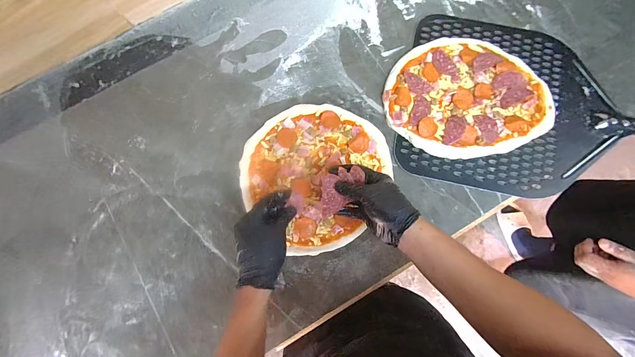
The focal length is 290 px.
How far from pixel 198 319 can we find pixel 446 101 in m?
0.614

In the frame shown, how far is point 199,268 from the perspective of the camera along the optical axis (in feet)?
1.749

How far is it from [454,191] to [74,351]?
2.426ft

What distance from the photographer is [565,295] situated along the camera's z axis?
0.750 metres

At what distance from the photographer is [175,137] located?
1.917 feet

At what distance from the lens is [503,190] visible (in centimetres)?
55.1

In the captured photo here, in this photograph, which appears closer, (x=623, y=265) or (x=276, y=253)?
(x=276, y=253)

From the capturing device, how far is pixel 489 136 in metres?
0.557

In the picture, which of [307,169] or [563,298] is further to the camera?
[563,298]

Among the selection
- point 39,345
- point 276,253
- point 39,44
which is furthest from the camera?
point 39,44

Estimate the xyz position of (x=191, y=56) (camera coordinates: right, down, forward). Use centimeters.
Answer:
(-26.4, -25.5, 61.3)

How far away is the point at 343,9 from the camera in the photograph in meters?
0.626

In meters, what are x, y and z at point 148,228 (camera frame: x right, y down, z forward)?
(-0.315, 0.093, 0.547)

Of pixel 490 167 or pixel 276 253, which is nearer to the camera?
pixel 276 253

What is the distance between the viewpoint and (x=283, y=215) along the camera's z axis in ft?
1.480

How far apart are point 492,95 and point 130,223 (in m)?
0.737

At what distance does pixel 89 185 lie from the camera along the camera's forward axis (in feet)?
1.873

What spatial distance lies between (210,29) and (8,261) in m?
0.609

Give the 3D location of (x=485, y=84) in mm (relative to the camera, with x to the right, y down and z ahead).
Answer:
(329, -184, 576)

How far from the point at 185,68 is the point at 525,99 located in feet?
2.228

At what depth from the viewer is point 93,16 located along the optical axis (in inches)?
22.93

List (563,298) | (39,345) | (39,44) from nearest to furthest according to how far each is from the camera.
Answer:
1. (39,345)
2. (39,44)
3. (563,298)

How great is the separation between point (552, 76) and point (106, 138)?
2.960 feet
